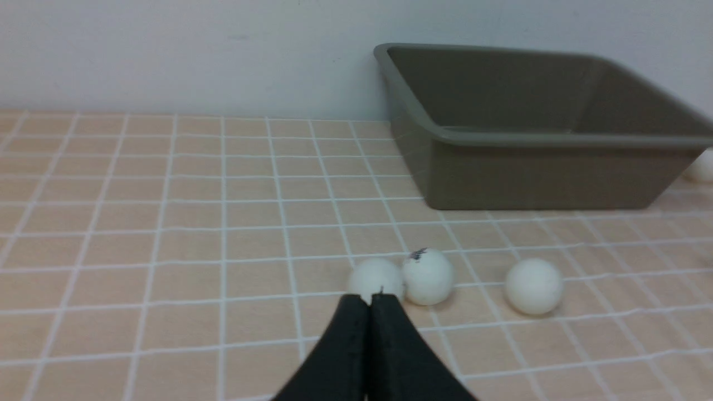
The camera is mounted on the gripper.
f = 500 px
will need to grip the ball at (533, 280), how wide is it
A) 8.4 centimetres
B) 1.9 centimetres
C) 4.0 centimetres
C) 4.0 centimetres
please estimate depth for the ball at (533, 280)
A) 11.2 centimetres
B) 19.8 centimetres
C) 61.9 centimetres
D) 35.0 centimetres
D) 35.0 centimetres
